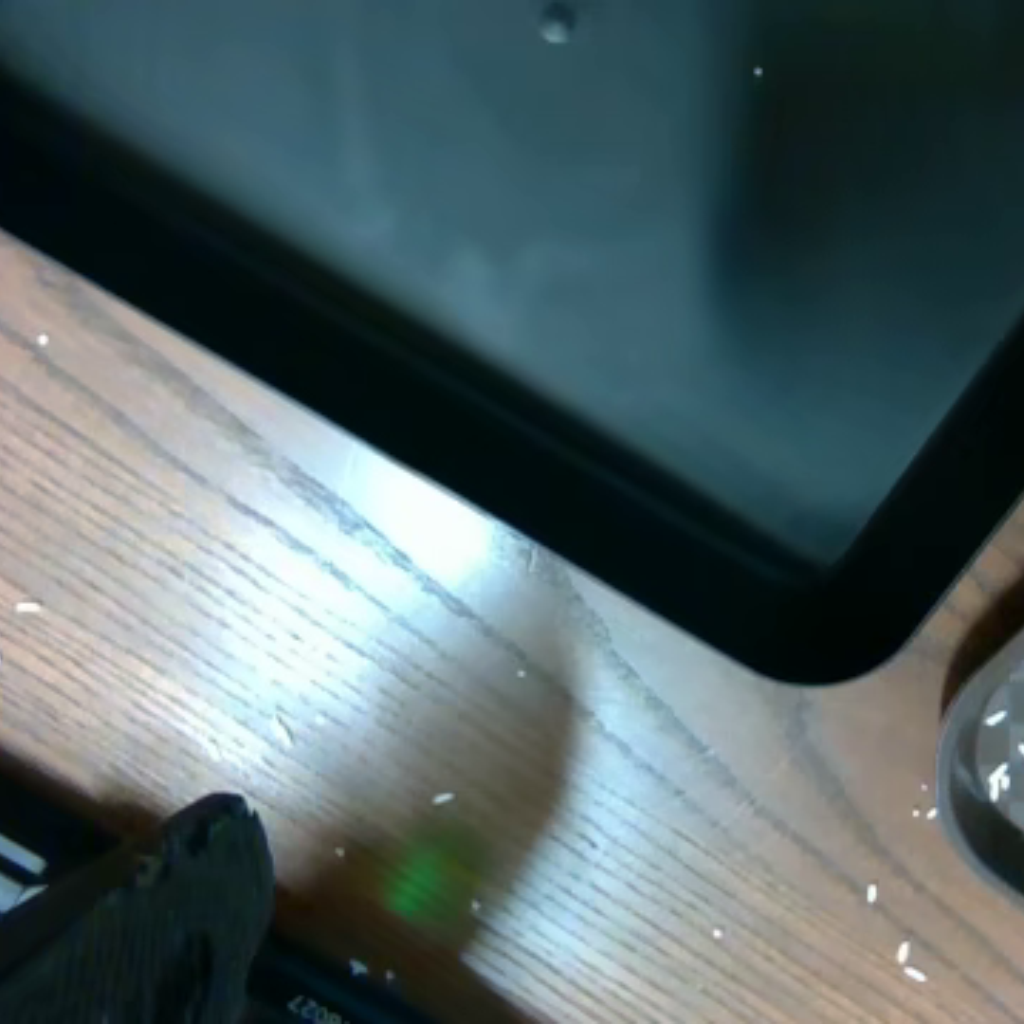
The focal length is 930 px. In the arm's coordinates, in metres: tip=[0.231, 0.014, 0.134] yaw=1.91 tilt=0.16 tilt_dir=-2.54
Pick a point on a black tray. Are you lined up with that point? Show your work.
Black tray: pixel (863, 214)
Where the gripper would land: (667, 479)
Gap right in the picture: about 0.043 m
Gap up in the picture: about 0.063 m
Picture right, in the arm's axes = (cos(yaw), sin(yaw)) = (cos(1.91), sin(1.91)) = (-0.333, 0.943)
Picture up, in the arm's axes = (-sin(yaw), cos(yaw)) = (-0.943, -0.333)
Move = gap right * picture right + gap up * picture up = 0.043 * (-0.333, 0.943) + 0.063 * (-0.943, -0.333) = (-0.074, 0.020) m
New position = tip + move = (0.231, 0.014) + (-0.074, 0.020) = (0.157, 0.034) m
Distance to move = sqrt((-0.074)^2 + 0.020^2) = 0.077 m
Lined up (within 0.02 m)? 0.077 >= 0.02, so no
